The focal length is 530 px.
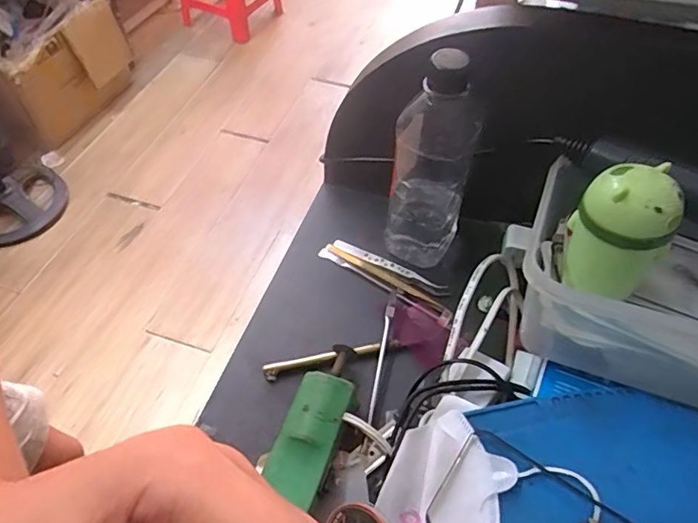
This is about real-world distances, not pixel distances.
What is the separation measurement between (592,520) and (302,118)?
1.893 meters

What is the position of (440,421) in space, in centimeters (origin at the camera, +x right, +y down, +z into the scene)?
(6.1, 10.8, 35.6)

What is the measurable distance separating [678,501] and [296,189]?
152.4 cm

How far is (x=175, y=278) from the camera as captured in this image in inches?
59.15

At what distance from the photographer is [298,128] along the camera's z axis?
6.674 ft

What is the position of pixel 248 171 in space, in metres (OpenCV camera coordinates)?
(-0.341, -0.304, 1.808)

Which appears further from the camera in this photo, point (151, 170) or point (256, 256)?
point (151, 170)

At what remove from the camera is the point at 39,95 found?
177.4cm

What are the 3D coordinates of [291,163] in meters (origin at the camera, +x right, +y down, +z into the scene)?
(-0.198, -0.336, 1.819)

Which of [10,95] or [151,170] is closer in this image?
[10,95]

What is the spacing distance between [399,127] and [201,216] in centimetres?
138.4

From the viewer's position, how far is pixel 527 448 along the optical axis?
33.9 centimetres

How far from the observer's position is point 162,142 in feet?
6.182

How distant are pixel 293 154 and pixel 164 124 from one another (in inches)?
20.19

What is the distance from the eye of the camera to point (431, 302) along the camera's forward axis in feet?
1.539

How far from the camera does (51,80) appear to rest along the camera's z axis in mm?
1741

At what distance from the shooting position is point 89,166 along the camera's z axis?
1.781 m

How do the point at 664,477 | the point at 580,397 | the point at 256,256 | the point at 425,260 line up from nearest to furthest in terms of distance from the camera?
the point at 664,477 → the point at 580,397 → the point at 425,260 → the point at 256,256

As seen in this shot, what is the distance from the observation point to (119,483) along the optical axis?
0.389 ft

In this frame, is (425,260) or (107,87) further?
(107,87)

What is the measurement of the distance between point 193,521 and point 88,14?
1.977 meters

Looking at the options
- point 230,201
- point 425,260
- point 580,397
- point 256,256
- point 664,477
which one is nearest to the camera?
point 664,477

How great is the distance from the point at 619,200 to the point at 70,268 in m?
1.480
